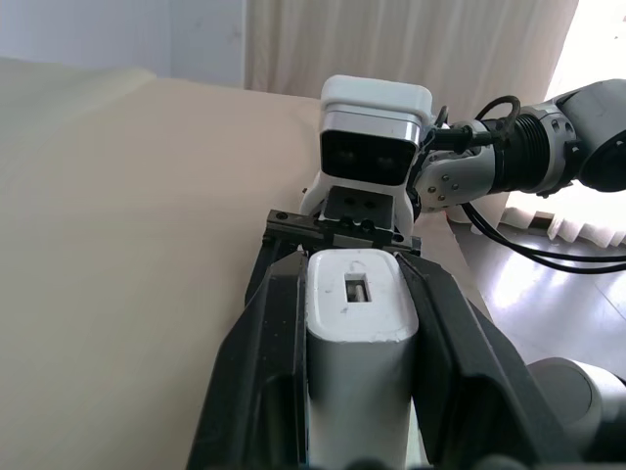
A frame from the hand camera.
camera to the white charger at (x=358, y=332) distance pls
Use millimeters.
71 millimeters
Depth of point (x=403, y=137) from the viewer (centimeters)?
15.8 centimeters
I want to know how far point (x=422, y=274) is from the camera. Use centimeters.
8.1 centimeters
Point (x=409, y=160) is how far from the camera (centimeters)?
17.1 centimeters
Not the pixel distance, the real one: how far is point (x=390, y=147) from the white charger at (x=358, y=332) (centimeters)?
11.1 centimeters
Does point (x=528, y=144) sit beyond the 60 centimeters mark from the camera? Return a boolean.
false
